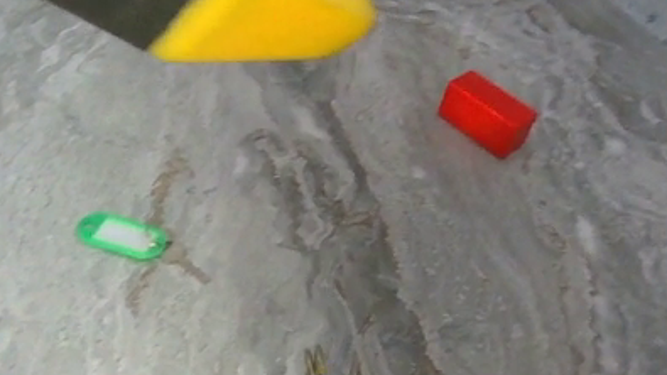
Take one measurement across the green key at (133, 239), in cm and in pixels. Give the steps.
Physical size ≈ 5.0 cm
Edges: (78, 221), (164, 250)
Apparent size = sqrt((164 - 78)^2 + (250 - 221)^2) = 91 px
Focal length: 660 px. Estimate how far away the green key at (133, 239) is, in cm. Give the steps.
Distance from the camera = focal length * physical size / apparent size = 660 * 5.0 / 91 = 36.3 cm
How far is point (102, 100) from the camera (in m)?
0.427
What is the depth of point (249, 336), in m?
0.327
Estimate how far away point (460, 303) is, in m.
0.365
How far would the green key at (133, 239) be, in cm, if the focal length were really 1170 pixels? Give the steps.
Distance from the camera = focal length * physical size / apparent size = 1170 * 5.0 / 91 = 64.3 cm
